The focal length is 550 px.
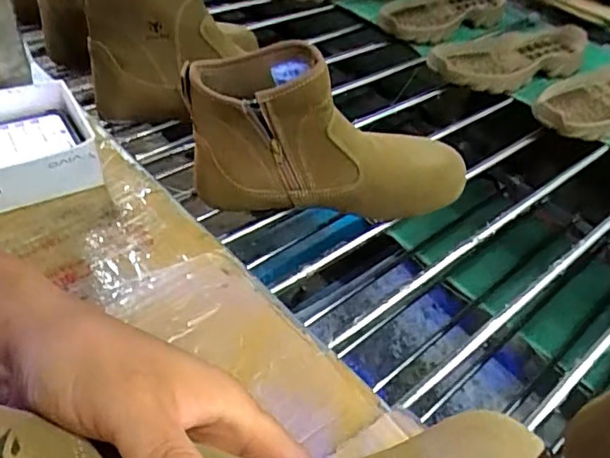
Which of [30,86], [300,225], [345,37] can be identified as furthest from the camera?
[300,225]

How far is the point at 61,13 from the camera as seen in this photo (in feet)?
2.07

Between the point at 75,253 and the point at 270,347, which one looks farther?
the point at 75,253

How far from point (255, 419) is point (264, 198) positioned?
0.29m

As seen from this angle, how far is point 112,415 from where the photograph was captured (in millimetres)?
178

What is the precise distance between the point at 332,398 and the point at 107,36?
1.294 feet

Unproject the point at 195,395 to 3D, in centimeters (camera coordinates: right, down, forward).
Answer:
(-4.2, 6.4, 21.2)

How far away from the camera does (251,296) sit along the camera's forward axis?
410mm

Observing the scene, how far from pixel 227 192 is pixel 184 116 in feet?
0.52

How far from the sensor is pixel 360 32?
2.798 ft

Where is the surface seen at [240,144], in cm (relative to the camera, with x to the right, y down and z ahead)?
(-5.4, -7.0, 45.9)

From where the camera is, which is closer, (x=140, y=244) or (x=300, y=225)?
(x=140, y=244)

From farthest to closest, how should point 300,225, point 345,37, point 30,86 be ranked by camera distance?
point 300,225
point 345,37
point 30,86

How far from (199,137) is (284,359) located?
0.21 metres

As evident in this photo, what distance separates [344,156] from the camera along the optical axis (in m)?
0.49

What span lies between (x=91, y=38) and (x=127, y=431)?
48.2 centimetres

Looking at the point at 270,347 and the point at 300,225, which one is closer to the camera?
the point at 270,347

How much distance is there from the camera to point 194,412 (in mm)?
209

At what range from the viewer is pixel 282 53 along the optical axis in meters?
0.46

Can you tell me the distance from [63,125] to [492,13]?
0.74 metres

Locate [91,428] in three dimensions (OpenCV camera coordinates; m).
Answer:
(-0.071, 0.066, 0.183)

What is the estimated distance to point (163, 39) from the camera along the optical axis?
0.53 m

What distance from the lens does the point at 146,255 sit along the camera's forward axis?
432 mm
